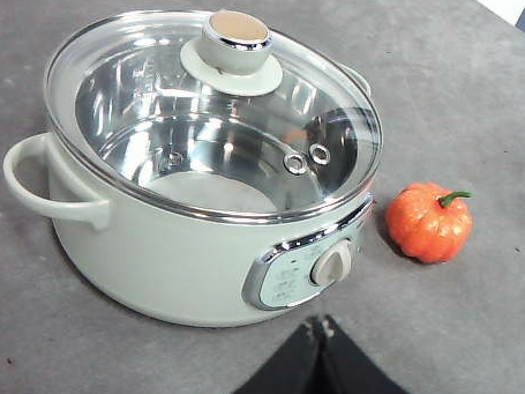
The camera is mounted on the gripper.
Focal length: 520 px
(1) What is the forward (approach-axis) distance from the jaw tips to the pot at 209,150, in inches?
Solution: 15.1 in
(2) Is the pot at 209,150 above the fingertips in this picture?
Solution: yes
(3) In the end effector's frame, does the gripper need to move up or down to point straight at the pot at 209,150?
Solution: down
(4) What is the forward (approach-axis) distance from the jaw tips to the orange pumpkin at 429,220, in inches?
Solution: 13.7 in
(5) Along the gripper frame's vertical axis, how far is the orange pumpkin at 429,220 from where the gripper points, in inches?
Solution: down: 3.7 in
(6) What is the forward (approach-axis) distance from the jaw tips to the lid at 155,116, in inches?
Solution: 13.4 in
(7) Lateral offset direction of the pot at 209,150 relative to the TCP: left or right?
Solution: left
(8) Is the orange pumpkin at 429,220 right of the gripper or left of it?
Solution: right
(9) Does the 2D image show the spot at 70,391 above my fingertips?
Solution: no
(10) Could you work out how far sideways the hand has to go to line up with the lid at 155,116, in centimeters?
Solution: left: 14.1 cm
